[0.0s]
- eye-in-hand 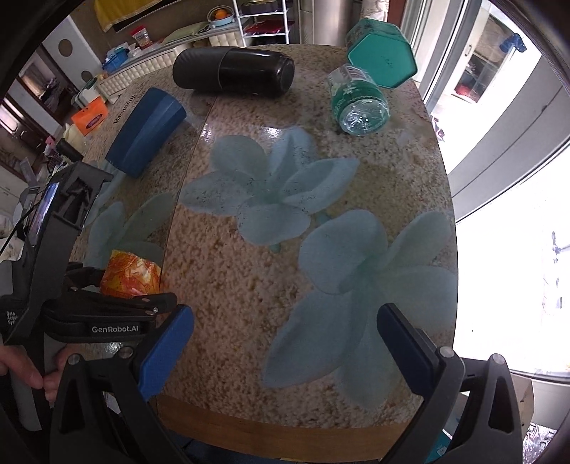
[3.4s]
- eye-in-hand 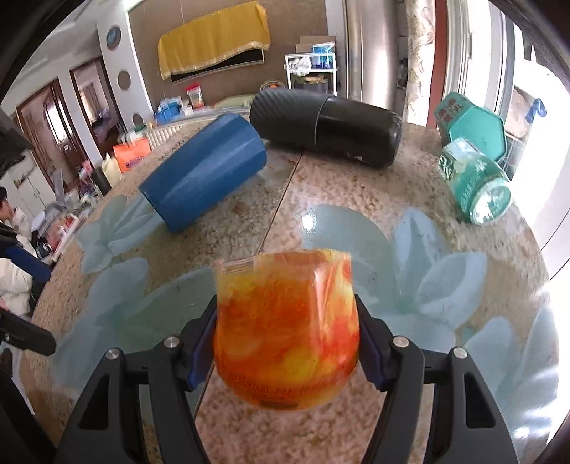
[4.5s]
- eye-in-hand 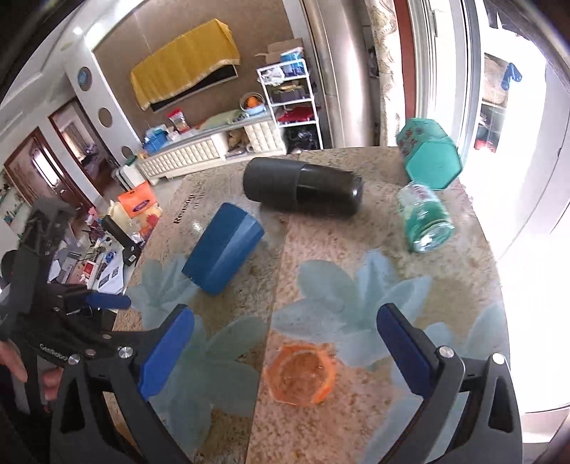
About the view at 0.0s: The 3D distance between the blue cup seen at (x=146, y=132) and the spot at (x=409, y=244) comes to 33.1 centimeters.
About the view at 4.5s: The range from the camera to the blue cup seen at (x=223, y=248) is 27.2 centimeters.
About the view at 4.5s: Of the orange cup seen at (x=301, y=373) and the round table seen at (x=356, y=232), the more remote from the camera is the round table.
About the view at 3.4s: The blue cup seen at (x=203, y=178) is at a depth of 17.3 centimeters.
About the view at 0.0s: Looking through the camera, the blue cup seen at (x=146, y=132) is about 20.8 centimeters away.
